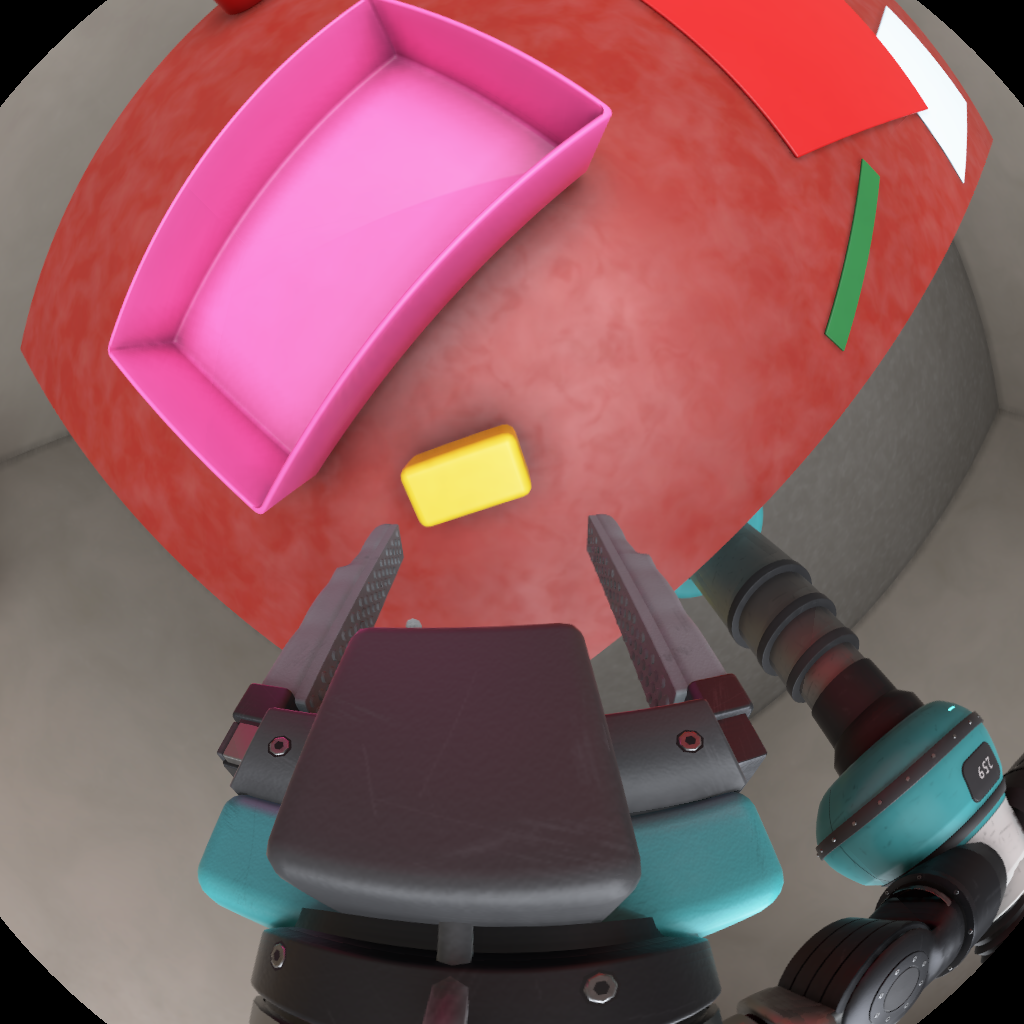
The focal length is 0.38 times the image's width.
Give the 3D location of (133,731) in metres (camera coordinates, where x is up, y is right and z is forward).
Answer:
(-0.633, -1.091, 0.624)

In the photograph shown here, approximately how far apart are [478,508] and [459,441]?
0.182 feet

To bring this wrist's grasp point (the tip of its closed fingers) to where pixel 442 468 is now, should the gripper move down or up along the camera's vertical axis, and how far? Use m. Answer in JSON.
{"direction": "up", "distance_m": 0.041}

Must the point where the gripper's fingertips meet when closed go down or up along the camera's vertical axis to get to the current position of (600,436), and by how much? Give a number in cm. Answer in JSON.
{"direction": "up", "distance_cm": 7.3}

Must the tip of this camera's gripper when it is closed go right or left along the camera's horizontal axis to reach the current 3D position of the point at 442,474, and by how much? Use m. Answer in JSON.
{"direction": "left", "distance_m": 0.041}

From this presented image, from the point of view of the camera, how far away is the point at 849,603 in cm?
136.6

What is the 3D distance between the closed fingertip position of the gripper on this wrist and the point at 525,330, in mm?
192

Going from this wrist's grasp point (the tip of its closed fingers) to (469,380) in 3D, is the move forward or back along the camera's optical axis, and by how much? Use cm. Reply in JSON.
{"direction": "forward", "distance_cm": 12.9}

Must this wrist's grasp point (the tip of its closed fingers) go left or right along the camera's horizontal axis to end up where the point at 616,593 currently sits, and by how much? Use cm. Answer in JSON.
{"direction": "right", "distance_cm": 4.1}

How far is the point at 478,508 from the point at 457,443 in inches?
2.06

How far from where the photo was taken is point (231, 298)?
0.816 feet

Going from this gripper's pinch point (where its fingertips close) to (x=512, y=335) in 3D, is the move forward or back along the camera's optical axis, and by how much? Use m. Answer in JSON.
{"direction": "forward", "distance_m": 0.117}

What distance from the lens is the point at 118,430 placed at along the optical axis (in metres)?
0.289

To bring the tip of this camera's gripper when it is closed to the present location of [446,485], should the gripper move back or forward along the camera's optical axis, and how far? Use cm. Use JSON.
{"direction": "forward", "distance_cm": 11.0}

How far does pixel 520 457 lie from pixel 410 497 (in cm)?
8.5

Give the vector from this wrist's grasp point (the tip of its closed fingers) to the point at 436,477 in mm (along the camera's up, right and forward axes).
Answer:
(35, -46, 107)

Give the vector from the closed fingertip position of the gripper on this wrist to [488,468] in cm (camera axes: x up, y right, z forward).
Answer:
(4.1, -0.9, 10.6)

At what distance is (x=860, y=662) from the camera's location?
30.6 centimetres

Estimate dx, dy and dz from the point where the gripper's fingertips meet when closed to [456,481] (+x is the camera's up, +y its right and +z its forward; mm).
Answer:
(32, -31, 109)

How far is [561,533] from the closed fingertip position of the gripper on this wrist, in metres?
0.189
